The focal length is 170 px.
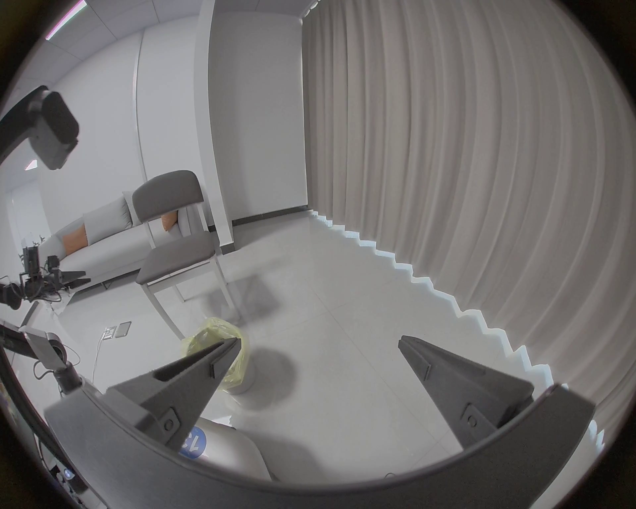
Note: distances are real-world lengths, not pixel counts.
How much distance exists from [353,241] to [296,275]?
2.339 ft

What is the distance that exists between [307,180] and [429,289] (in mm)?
1967

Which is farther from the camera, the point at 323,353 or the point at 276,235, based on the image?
the point at 276,235

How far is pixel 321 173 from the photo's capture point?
6.154 feet

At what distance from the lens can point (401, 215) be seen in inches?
45.03

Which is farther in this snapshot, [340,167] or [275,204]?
[275,204]

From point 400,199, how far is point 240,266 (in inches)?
52.91

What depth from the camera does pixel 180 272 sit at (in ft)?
2.038

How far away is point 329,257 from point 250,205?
1378 mm

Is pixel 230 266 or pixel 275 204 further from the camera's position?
pixel 275 204

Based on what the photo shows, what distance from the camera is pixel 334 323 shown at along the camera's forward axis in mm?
864

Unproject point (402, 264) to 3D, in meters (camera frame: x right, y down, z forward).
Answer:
(0.653, 0.066, 1.240)

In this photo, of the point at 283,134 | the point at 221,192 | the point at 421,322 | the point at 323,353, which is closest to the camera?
the point at 323,353

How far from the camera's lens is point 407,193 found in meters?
1.008

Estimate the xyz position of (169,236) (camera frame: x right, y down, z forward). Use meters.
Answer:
(-1.241, -0.160, 1.157)

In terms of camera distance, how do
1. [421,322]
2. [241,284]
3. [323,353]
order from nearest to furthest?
[323,353] < [421,322] < [241,284]

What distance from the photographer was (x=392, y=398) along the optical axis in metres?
0.521

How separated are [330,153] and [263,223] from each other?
1.187 m

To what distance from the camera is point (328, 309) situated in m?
0.952

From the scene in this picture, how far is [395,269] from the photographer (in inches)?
48.48

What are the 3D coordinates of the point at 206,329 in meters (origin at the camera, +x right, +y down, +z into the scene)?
(-0.432, 0.286, 0.565)

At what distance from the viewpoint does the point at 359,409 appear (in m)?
0.502

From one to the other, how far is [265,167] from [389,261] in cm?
180.8
